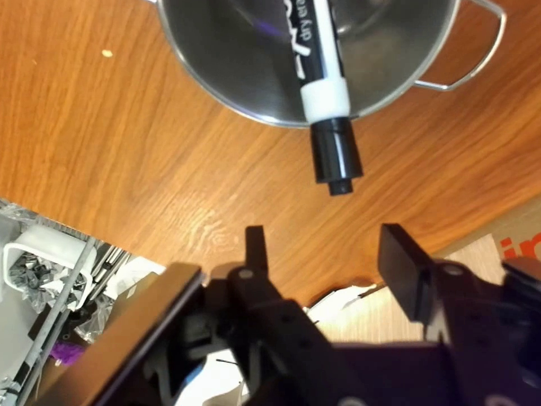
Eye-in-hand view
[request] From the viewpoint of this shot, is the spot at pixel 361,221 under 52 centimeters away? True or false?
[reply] true
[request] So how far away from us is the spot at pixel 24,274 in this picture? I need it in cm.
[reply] 148 centimeters
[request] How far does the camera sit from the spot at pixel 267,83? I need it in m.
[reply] 0.19 meters
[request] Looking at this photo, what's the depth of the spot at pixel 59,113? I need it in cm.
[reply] 27 centimeters
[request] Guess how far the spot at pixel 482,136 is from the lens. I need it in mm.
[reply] 238 millimeters
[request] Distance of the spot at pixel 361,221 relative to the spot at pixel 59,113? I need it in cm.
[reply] 22 centimeters
